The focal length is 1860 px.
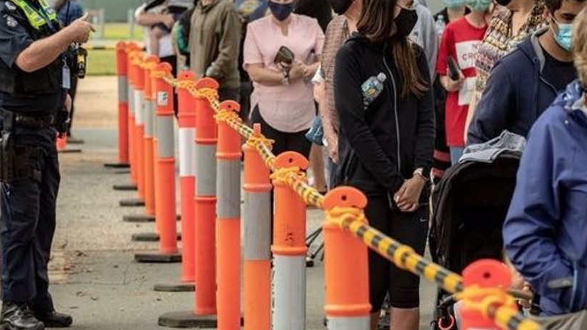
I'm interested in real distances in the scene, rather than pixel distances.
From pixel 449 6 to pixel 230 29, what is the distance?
96.2 inches

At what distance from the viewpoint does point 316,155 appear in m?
15.7

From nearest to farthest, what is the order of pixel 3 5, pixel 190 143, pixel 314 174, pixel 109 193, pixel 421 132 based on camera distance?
pixel 421 132, pixel 3 5, pixel 190 143, pixel 314 174, pixel 109 193

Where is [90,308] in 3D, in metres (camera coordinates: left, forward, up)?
(1.32, 12.07, -0.93)

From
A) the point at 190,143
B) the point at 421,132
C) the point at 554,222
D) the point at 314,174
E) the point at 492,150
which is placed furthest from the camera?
the point at 314,174

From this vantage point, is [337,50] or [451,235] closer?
[451,235]

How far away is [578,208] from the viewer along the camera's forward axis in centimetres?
547

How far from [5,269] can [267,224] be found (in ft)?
10.4

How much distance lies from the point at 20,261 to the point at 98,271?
3051mm

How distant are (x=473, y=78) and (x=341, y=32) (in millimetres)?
2420

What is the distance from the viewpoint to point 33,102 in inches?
415

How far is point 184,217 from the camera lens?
1220 cm

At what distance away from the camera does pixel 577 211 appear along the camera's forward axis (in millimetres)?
5469

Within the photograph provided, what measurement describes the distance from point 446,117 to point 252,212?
4770 mm

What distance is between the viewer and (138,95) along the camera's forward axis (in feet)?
61.1

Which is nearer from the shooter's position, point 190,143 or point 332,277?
point 332,277

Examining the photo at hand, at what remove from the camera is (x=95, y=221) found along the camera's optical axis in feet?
56.4

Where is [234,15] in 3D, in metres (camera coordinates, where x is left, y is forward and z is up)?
(0.53, 16.56, 1.33)

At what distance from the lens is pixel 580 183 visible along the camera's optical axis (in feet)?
17.9

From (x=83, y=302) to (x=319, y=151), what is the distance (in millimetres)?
3849

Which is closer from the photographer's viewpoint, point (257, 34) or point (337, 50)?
point (337, 50)

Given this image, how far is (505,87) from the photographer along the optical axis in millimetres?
7415

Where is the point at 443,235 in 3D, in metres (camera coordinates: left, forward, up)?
(-0.58, 7.17, -0.27)
